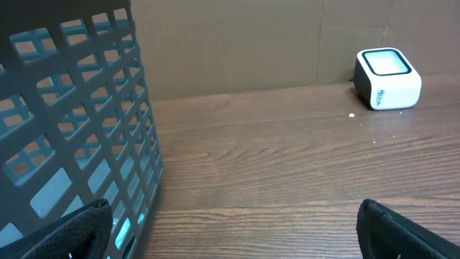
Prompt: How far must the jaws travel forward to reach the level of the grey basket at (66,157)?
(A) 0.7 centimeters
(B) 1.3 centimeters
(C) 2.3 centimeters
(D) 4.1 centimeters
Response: D

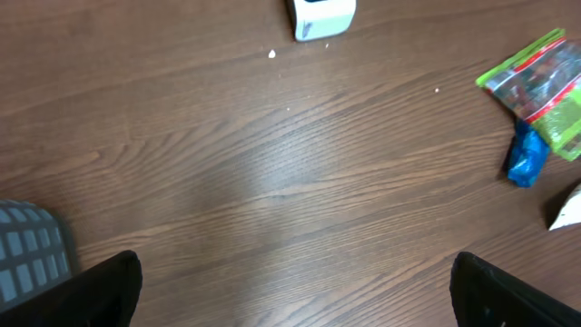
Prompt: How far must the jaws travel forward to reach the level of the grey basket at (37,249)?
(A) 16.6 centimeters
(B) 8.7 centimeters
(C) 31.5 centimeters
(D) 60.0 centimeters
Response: A

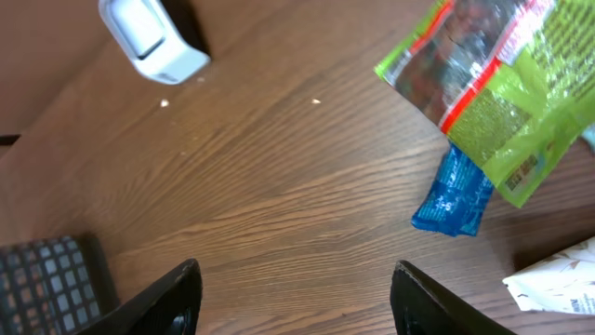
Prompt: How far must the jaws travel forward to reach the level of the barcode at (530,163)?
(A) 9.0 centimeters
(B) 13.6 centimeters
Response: B

